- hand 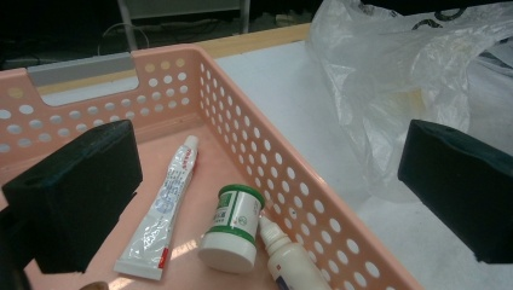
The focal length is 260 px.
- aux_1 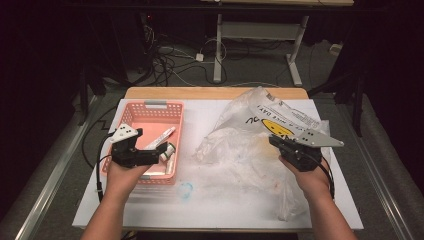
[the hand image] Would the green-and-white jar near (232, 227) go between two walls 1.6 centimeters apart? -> nope
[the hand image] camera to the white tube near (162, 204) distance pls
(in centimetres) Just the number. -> 21.2
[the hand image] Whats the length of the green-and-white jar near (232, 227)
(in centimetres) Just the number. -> 6.4
